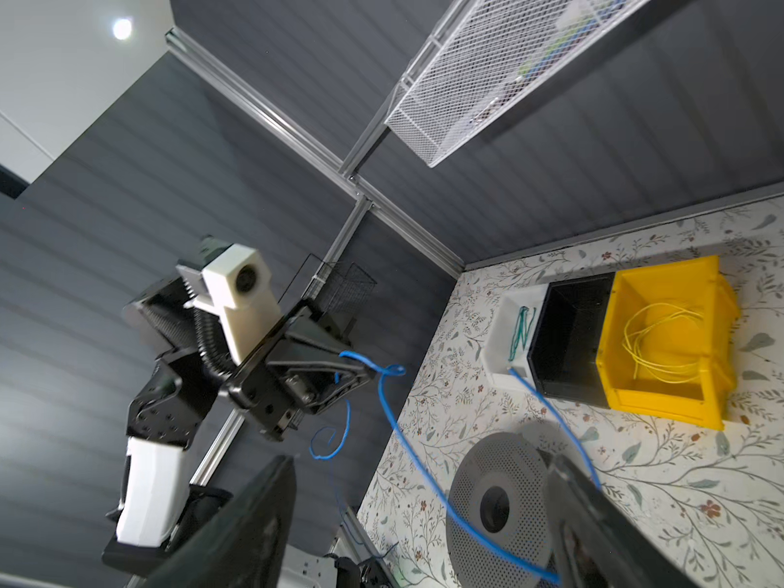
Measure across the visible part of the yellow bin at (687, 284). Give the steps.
Real span ~ 18.5 cm
Edges: (657, 416), (688, 260)
Span in the image = sqrt((688 - 657)**2 + (416 - 260)**2) = 159 px
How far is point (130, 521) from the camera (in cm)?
38.2
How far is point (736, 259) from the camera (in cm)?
44.4
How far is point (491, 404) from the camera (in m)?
0.671
